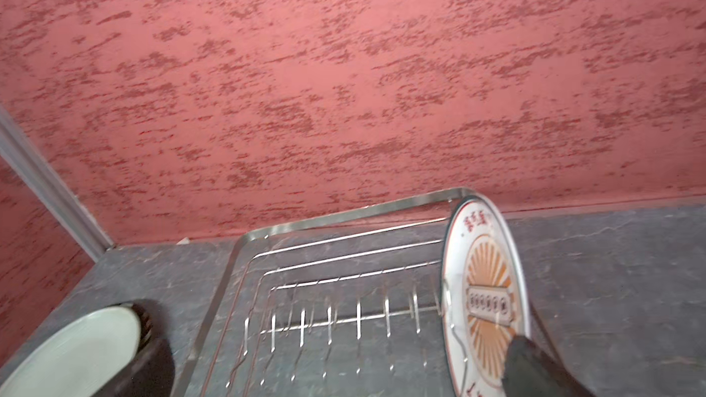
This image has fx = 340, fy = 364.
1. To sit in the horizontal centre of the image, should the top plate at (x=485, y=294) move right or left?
left
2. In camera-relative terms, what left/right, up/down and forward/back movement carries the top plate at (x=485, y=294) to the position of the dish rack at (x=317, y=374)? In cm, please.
left: 14.9 centimeters / down: 11.9 centimeters / forward: 9.6 centimeters
